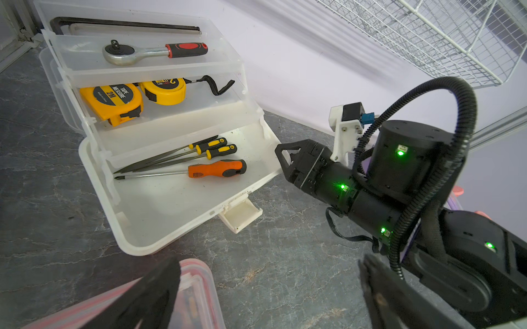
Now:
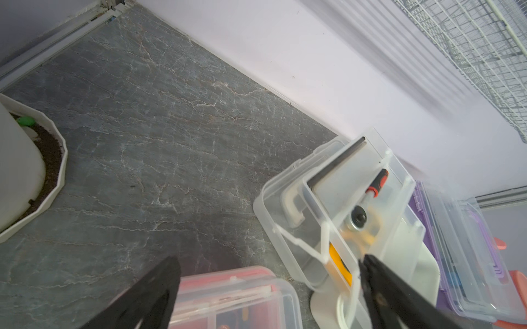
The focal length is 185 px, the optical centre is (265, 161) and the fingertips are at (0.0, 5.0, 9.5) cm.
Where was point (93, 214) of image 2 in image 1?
[27, 256]
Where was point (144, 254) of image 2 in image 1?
[92, 283]
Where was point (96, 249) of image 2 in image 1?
[34, 290]
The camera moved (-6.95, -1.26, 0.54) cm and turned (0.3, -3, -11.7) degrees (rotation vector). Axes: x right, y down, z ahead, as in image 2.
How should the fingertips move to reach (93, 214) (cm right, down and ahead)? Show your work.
Match in image 1: (27, 256)
Lens distortion: small
With the camera's turn undone = (27, 256) rotated by (-0.3, 3, 11.7) degrees = (38, 205)
Disparity in x = 38 − 93 = -55 px
Pixels from centre = 38 − 265 = -227 px
Depth = (focal length × move right − pixels from centre × move ahead) / disparity = (185 × (-6.95) − (-227) × 0.54) / (-55) = (-1285.75 − (-122.58)) / (-55) = -1163.17 / (-55) = 21.1 cm
Right of the camera ≈ -19.7 cm
Down from the camera ≈ 5.6 cm
From the fingertips = (right, down, depth) − fingertips = (-19.7, 5.6, 21.1) − (0.0, 5.0, 9.5) = (-19.7, 0.6, 11.6) cm
Is that point where the fingertips would close? no
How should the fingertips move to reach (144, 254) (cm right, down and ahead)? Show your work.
Match in image 1: (92, 283)
Lens distortion: small
With the camera's turn undone = (92, 283) rotated by (-0.3, 3, 11.7) degrees = (89, 243)
Disparity in x = 89 − 144 = -55 px
Pixels from centre = 89 − 265 = -176 px
Depth = (focal length × move right − pixels from centre × move ahead) / disparity = (185 × (-6.95) − (-176) × 0.54) / (-55) = (-1285.75 − (-95.04)) / (-55) = -1190.71 / (-55) = 21.6 cm
Right of the camera ≈ -14.2 cm
Down from the camera ≈ 10.2 cm
From the fingertips = (right, down, depth) − fingertips = (-14.2, 10.2, 21.6) − (0.0, 5.0, 9.5) = (-14.2, 5.2, 12.1) cm
Is that point where the fingertips would close? no
